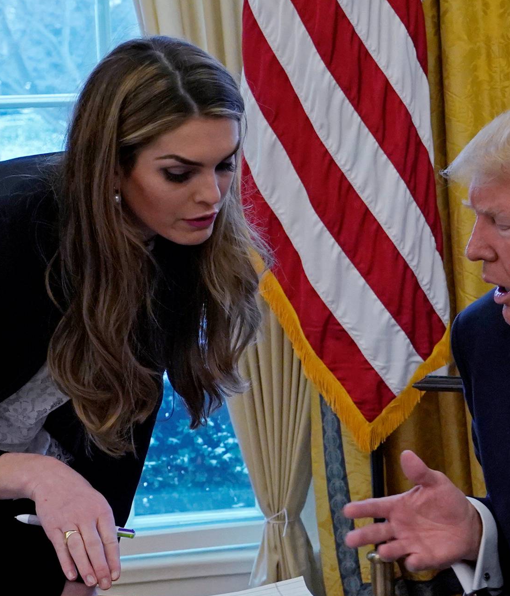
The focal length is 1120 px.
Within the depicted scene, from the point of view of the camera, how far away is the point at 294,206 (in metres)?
3.11

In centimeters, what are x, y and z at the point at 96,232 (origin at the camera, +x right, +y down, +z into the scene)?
(-26, -11, 184)

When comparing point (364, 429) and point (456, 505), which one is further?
point (364, 429)

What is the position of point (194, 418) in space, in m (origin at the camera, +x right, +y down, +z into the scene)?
(-0.11, 0.22, 2.11)

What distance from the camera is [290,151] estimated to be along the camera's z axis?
311cm

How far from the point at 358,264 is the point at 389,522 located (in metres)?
1.38

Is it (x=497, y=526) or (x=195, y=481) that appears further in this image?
(x=195, y=481)

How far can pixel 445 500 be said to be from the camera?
187cm

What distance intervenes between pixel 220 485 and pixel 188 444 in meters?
0.18

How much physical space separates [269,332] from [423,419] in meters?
0.56

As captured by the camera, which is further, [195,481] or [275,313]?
[195,481]

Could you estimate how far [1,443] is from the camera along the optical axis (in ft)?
6.75

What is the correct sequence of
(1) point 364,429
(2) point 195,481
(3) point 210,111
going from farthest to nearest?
(2) point 195,481
(1) point 364,429
(3) point 210,111

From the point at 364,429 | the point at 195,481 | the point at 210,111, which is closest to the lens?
the point at 210,111

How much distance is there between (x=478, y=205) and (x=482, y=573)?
616 millimetres

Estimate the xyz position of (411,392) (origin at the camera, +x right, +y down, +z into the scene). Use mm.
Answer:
(424, 255, 3082)

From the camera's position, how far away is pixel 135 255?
189 cm

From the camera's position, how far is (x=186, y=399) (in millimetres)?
2080

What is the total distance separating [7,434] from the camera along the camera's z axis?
2.05 metres

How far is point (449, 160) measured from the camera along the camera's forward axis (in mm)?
3401

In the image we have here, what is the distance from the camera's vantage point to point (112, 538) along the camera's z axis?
158 cm

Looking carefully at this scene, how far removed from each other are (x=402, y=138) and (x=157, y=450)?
1.37 meters

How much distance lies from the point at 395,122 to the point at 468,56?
0.38 meters
